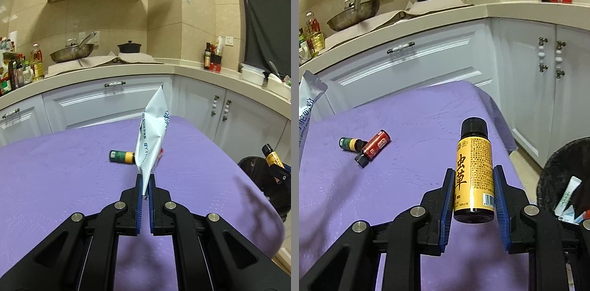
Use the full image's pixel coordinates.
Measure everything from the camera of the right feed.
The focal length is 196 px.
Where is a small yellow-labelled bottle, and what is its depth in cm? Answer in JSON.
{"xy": [474, 176], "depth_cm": 10.5}
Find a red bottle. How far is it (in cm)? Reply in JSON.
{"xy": [374, 148], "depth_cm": 28.6}
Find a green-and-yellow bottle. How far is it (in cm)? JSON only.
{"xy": [350, 143], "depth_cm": 30.0}
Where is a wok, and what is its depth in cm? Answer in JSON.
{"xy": [354, 13], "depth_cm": 67.8}
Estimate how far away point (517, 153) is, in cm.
105.4
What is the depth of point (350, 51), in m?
0.618
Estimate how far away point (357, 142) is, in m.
0.301
